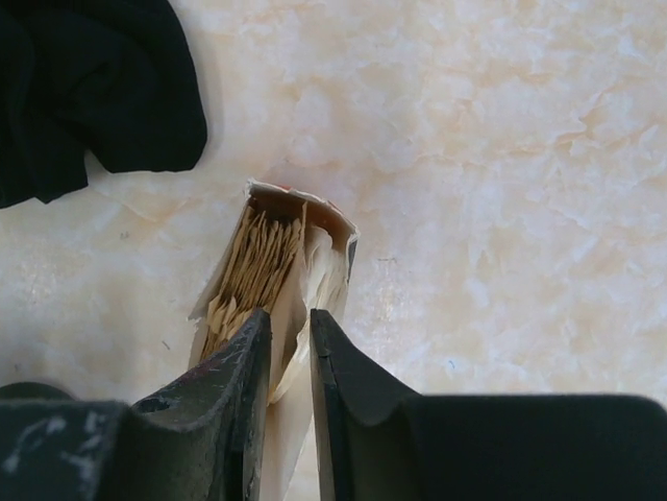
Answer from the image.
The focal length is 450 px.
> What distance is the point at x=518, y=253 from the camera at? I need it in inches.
13.6 inches
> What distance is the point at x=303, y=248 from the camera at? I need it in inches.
7.9 inches
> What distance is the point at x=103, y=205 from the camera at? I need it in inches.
11.9 inches
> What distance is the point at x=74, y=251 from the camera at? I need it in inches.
11.9 inches
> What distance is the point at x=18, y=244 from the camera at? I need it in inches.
11.7 inches
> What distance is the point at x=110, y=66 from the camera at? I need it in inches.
9.9 inches
